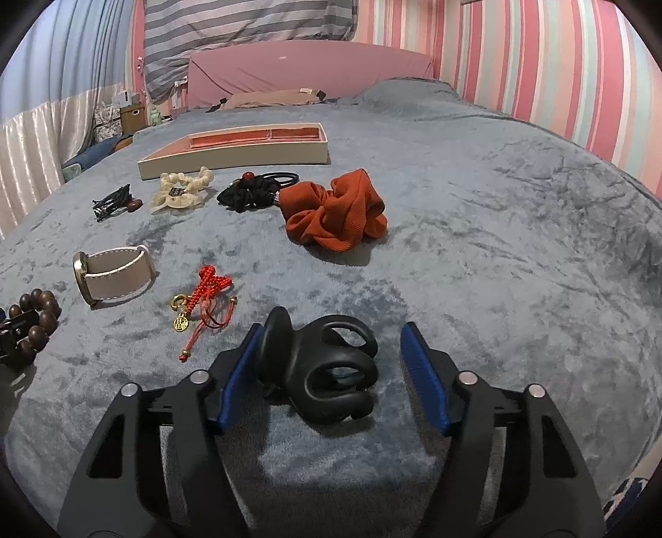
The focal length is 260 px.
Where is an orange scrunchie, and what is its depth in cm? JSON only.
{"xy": [334, 219], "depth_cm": 17.5}
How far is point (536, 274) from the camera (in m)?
0.185
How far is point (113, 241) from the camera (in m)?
0.195
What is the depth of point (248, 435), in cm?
8.9
